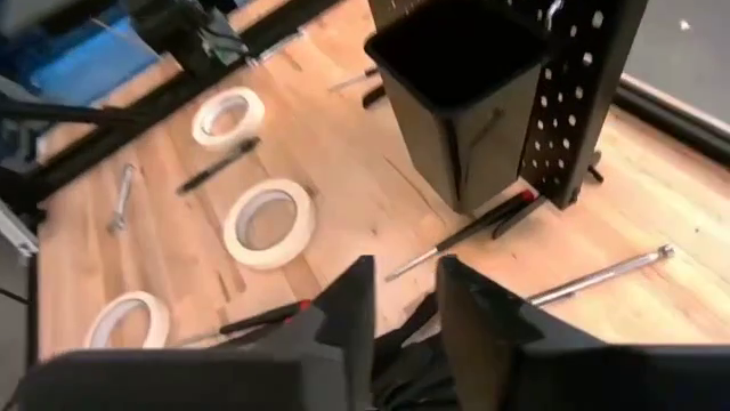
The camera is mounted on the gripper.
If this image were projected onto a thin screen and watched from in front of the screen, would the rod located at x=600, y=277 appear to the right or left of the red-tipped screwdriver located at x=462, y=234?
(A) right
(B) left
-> A
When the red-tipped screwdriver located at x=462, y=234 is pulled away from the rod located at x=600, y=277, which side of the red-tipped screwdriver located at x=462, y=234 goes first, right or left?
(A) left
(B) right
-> A
